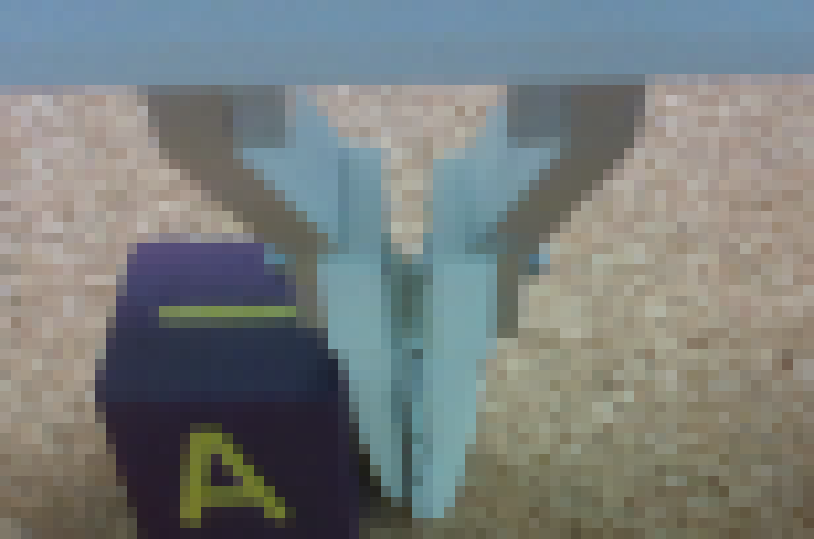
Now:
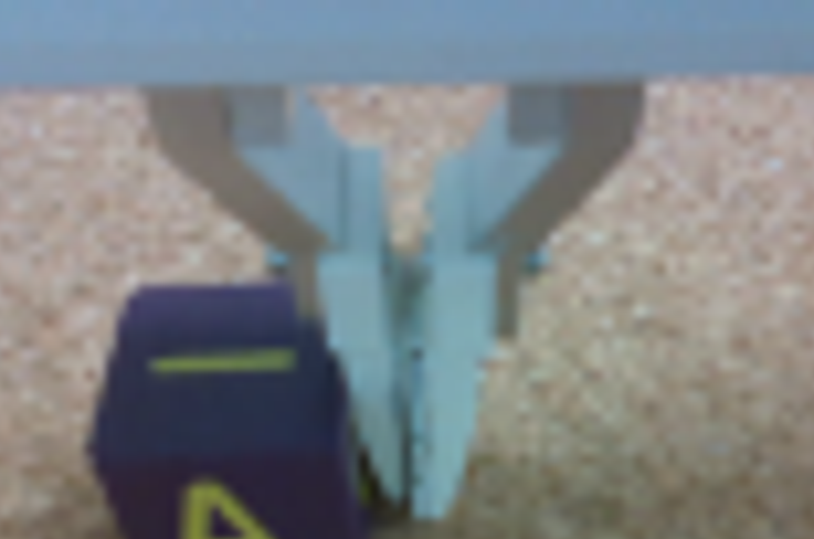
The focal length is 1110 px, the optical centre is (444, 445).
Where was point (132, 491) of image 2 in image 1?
moved
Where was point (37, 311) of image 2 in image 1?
out of view
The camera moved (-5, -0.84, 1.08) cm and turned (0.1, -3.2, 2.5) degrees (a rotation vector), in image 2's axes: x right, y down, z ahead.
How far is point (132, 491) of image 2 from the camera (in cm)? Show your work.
Same point in image 1: it moved, so can't triangulate
Depth by eye ≈ 15.1 cm
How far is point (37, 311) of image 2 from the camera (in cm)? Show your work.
Same point in image 1: out of view, so can't triangulate
Depth by eye ≈ 21.7 cm
